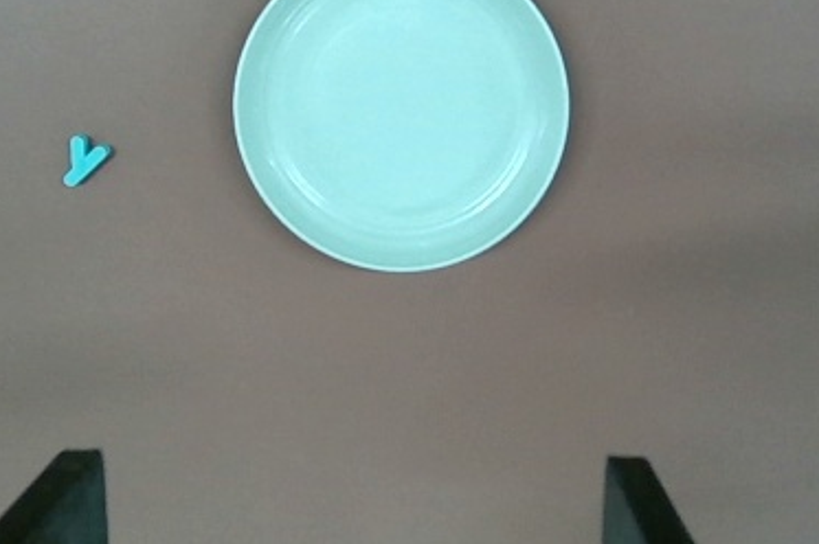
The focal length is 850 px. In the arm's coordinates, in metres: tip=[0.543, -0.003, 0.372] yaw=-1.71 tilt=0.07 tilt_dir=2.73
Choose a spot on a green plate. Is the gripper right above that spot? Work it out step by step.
Green plate: at (400, 106)
Going straight down, the gripper lands at: (407, 150)
Error right in the image ≈ -0.003 m
Error up in the image ≈ 0.028 m
Image right, in the arm's axes = (cos(yaw), sin(yaw)) = (cos(-1.71), sin(-1.71)) = (-0.139, -0.990)
Image up, in the arm's axes = (-sin(yaw), cos(yaw)) = (0.990, -0.139)
Move = error right × image right + error up × image up = -0.003 × (-0.139, -0.990) + 0.028 × (0.990, -0.139) = (0.028, -0.001) m
Goal = tip + move = (0.543, -0.003) + (0.028, -0.001) = (0.571, -0.004) m
Length of the move = √(0.028² + (-0.001)²) = 0.028 m
Lined up (within 0.02 m)? 0.028 ≥ 0.02, so no
